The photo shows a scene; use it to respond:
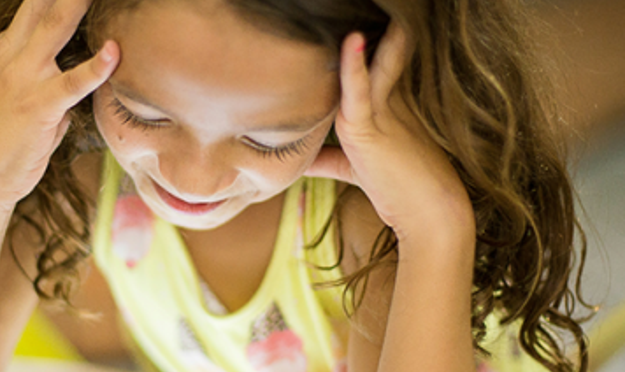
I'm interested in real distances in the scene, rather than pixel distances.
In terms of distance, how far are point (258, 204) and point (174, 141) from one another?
0.28 meters

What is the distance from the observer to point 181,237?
1029mm

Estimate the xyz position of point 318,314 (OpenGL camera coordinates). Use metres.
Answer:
(0.01, -0.12, -1.01)

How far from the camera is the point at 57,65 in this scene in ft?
2.68

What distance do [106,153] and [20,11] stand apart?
0.72ft

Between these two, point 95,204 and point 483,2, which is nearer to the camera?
point 483,2

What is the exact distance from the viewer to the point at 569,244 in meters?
0.87

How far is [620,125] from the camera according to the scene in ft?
13.6

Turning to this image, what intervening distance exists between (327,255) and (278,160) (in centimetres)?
23

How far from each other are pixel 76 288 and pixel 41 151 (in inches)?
8.4

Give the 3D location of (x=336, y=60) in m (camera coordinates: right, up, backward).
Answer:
(0.02, 0.08, -0.73)

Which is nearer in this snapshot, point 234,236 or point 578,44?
point 234,236

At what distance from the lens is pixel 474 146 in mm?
781

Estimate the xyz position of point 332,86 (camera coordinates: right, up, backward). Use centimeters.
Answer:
(1, 7, -74)

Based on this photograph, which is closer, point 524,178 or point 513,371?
point 524,178

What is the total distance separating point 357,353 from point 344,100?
241 millimetres

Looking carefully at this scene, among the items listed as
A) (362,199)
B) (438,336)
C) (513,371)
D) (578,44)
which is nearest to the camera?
(438,336)

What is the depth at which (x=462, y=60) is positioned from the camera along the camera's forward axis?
30.1 inches

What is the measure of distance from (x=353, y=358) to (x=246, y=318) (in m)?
0.16

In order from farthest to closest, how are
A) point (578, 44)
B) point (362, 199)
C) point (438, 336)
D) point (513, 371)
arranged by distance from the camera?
point (578, 44) > point (513, 371) > point (362, 199) > point (438, 336)

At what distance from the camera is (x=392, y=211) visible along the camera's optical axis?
0.79m

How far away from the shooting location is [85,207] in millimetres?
999

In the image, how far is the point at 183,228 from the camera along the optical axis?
3.38ft
